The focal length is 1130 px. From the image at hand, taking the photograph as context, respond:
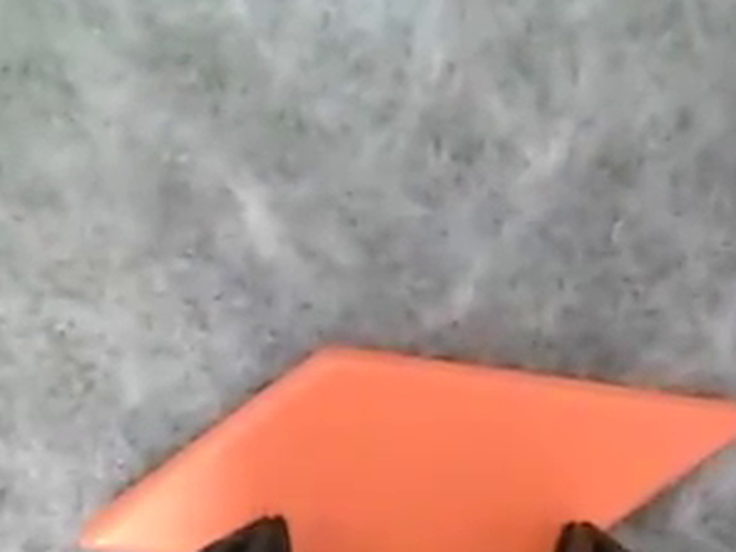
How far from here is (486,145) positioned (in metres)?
0.128

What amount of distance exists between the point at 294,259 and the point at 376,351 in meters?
0.014

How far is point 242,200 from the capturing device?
0.127 meters

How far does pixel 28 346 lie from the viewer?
12.8cm

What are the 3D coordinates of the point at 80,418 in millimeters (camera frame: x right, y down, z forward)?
(-33, 17, 129)

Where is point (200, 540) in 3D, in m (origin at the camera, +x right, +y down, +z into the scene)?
(-0.019, 0.030, 0.126)

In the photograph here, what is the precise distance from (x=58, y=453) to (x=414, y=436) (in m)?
0.042

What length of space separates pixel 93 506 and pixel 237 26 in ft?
0.187

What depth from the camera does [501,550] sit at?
126mm

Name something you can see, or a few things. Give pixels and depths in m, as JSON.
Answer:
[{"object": "orange parallelogram", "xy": [416, 461], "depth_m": 0.124}]

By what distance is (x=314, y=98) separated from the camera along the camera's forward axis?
12.6 centimetres

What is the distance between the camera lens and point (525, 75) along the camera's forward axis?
0.419 ft

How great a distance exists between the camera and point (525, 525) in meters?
0.126

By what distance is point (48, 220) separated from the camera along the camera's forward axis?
0.126m
